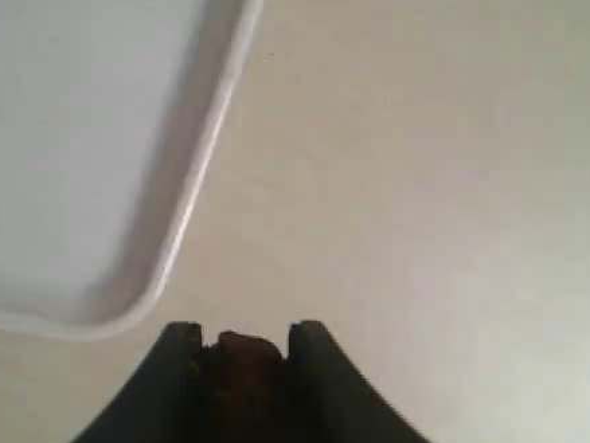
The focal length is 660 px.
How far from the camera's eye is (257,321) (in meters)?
0.294

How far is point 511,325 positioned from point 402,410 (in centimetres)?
6.8

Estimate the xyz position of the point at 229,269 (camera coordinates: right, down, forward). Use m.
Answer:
(-0.028, 0.020, 0.281)

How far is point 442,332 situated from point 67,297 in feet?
0.578

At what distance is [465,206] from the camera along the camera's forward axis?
1.017 ft

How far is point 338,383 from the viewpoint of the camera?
0.310 feet

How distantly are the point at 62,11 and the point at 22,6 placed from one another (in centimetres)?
1.3

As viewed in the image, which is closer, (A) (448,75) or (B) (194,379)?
(B) (194,379)

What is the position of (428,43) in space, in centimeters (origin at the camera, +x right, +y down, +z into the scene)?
(5.5, -7.4, 27.7)

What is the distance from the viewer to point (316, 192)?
0.928ft

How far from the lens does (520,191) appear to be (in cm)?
31.7

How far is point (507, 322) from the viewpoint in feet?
1.115

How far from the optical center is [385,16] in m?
0.267

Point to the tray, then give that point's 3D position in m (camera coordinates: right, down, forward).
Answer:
(15, 94), at (-0.100, -0.045, 0.229)

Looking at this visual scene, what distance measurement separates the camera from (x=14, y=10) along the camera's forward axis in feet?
0.723

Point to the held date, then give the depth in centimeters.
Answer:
(245, 428), 10.4 centimeters

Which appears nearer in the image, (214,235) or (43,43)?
(43,43)

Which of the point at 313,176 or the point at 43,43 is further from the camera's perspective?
the point at 313,176

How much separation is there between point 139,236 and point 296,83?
88 mm
